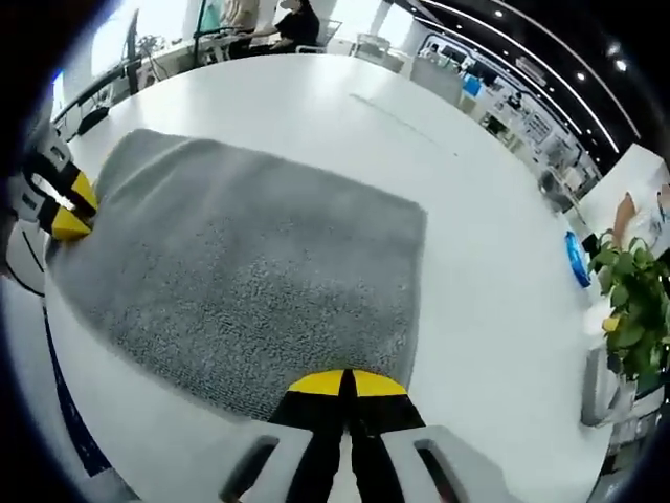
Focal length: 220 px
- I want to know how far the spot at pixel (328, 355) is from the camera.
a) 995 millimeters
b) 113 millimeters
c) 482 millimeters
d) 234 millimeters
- b
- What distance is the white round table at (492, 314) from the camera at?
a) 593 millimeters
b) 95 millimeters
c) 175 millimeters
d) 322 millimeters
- c
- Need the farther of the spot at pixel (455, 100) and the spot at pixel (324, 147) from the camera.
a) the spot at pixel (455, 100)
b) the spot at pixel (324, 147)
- a
